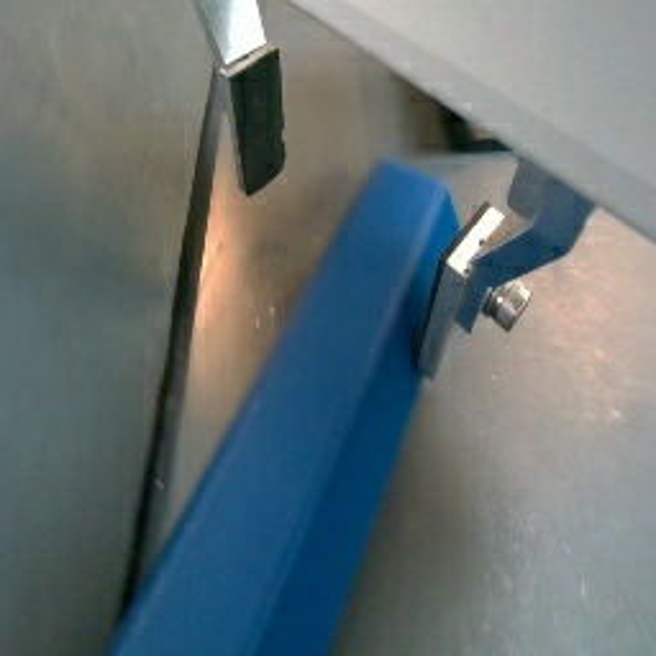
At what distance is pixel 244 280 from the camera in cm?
18.8

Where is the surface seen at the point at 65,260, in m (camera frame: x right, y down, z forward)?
(-0.093, -0.019, 0.144)

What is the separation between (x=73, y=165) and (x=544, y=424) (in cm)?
19.9

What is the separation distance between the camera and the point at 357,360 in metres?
0.112

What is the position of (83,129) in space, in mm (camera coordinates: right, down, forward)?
(-101, -63, 168)

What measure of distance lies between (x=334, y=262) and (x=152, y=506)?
0.305ft

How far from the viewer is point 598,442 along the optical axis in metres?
0.145

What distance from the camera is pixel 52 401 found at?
0.127 meters

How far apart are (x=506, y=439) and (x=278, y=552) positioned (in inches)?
3.79

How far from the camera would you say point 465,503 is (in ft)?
0.454

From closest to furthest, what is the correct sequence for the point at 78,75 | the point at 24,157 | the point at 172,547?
the point at 172,547 < the point at 24,157 < the point at 78,75

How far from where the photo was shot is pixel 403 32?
0.073 meters

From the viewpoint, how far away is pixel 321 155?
0.732 ft

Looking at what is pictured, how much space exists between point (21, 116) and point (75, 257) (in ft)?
0.156

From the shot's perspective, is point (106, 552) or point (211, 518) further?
point (106, 552)

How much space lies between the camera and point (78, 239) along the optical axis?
5.93 inches

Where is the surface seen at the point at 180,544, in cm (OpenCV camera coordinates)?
(-3.3, 3.9, 9.5)

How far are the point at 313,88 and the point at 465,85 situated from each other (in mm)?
203

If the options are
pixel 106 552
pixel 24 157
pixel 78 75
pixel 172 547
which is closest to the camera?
pixel 172 547

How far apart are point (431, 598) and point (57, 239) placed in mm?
160

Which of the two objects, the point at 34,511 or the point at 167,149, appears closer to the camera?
the point at 34,511

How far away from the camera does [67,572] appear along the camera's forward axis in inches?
4.52

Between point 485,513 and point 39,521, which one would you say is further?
point 485,513
